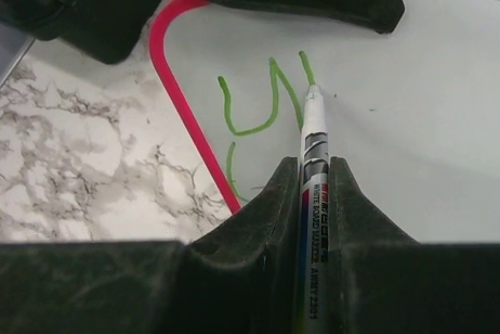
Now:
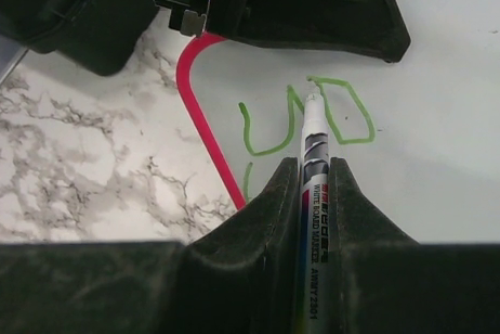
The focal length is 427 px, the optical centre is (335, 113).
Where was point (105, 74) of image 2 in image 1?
[111, 62]
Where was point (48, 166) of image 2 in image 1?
[55, 157]
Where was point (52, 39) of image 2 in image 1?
[53, 25]
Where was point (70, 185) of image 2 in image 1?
[78, 176]
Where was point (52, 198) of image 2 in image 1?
[60, 190]
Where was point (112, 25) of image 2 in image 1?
[115, 11]
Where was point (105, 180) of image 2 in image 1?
[112, 170]
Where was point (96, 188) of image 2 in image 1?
[104, 178]
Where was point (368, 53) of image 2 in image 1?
moved
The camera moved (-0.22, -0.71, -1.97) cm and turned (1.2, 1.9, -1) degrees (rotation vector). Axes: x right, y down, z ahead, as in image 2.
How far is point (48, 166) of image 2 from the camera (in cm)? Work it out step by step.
Match in image 1: (55, 157)
Lens distortion: small
Corrected for the turn = (55, 157) rotated by (-1.2, -1.9, 1) degrees = (33, 162)
Disparity in x = 33 - 48 = -15 px
Pixels from centre = 33 - 335 = -302 px
Depth = (focal length * move right - pixels from centre * move ahead) / disparity = (427 * (-0.22) - (-302) * (-1.97)) / (-15) = (-93.94 - 594.94) / (-15) = -688.88 / (-15) = 45.9 cm
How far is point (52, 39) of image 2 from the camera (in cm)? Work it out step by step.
Match in image 1: (53, 25)
Lens distortion: small
Corrected for the turn = (53, 25) rotated by (-1.2, -1.9, 1) degrees = (35, 27)
Disparity in x = 35 - 52 = -17 px
Pixels from centre = 35 - 335 = -300 px
Depth = (focal length * move right - pixels from centre * move ahead) / disparity = (427 * (-0.22) - (-300) * (-1.97)) / (-17) = (-93.94 - 591) / (-17) = -684.94 / (-17) = 40.3 cm
